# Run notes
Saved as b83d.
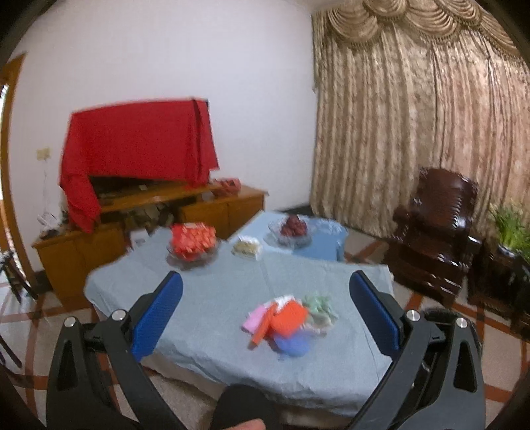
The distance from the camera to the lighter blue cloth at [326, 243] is 1.1 m.
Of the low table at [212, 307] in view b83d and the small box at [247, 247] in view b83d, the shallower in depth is the low table.
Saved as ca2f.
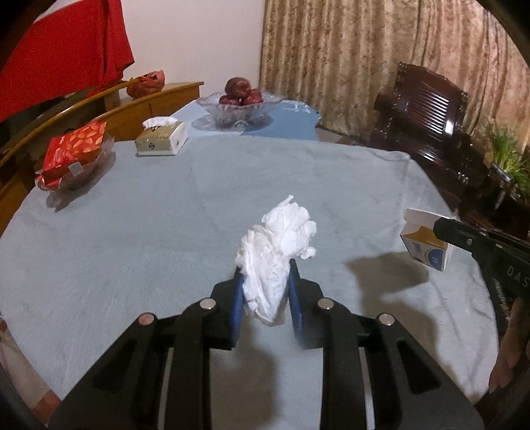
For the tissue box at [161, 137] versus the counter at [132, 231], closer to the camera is the counter.
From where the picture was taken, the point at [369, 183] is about 0.4 m away.
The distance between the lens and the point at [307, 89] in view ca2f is 1.9 m.
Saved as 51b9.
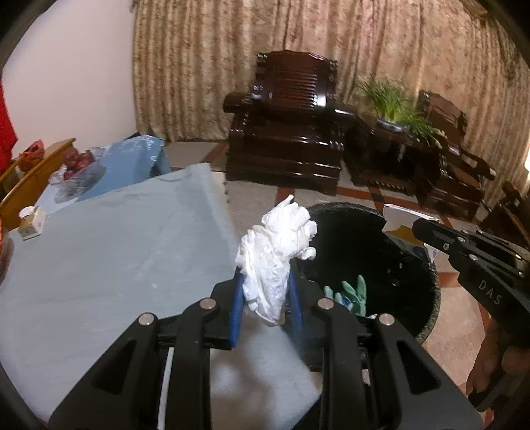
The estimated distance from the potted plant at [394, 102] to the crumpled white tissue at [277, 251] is 1.7 m.
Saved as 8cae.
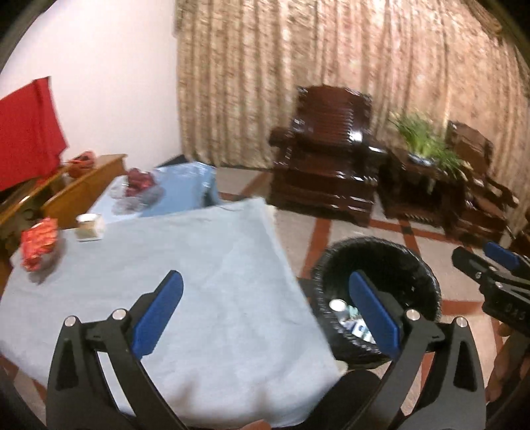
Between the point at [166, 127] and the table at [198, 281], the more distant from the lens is the point at [166, 127].
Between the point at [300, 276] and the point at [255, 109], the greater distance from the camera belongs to the point at [255, 109].
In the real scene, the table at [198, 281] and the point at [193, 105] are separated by 2.5 m, point to point.
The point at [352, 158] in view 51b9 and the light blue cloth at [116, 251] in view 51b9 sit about 1.8 m from each other.
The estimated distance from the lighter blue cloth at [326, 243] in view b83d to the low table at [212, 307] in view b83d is 0.7 m.
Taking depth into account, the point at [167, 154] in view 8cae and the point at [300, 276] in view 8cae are 2.2 m apart.
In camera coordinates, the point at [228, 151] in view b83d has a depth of 2.0 m.
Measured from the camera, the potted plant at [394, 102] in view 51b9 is 1.2 m away.
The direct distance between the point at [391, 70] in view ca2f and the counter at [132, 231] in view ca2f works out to 2.2 m.
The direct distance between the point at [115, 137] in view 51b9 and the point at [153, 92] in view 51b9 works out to 0.7 m.
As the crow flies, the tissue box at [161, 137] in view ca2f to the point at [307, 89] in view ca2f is 2.1 m.
